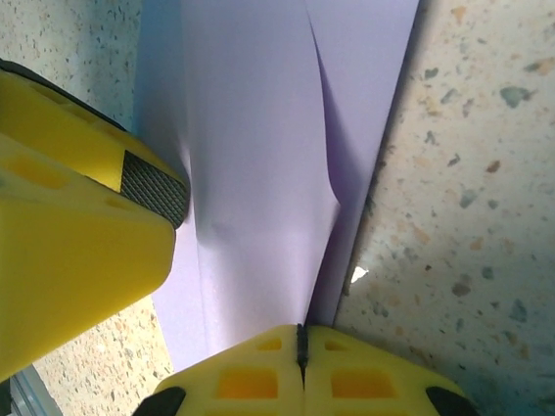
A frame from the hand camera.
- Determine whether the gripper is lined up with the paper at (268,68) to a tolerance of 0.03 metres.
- no
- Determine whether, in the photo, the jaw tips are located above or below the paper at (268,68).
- below
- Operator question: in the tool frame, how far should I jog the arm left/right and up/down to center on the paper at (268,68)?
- left 0.9 centimetres, then up 6.1 centimetres
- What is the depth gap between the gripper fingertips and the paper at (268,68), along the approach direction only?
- 2.7 centimetres
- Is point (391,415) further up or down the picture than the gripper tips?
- down
